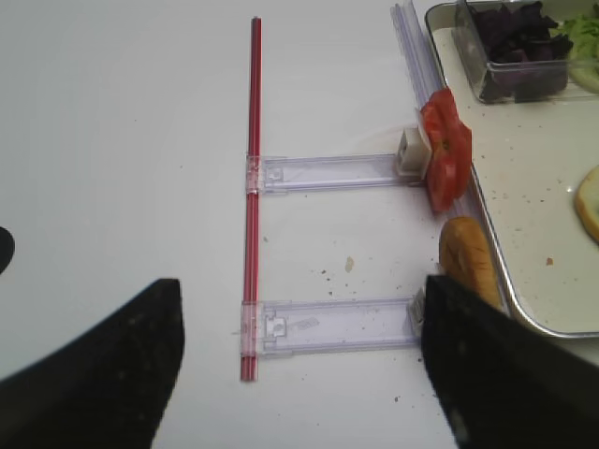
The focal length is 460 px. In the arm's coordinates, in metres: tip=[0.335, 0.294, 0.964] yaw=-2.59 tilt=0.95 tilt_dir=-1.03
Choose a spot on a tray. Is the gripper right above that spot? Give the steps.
Tray: pixel (525, 243)
Where the gripper would land: (297, 424)
Gap right in the picture ≈ 0.179 m
Gap up in the picture ≈ 0.126 m
Picture right, in the arm's axes = (cos(yaw), sin(yaw)) = (cos(-2.59), sin(-2.59)) = (-0.852, -0.524)
Picture up, in the arm's axes = (-sin(yaw), cos(yaw)) = (0.524, -0.852)
Move = gap right × picture right + gap up × picture up = 0.179 × (-0.852, -0.524) + 0.126 × (0.524, -0.852) = (-0.086, -0.201) m
Target = tip + move = (0.335, 0.294) + (-0.086, -0.201) = (0.249, 0.093) m
Length of the move = √((-0.086)² + (-0.201)²) = 0.219 m
Lined up (within 0.02 m)? 0.219 ≥ 0.02, so no
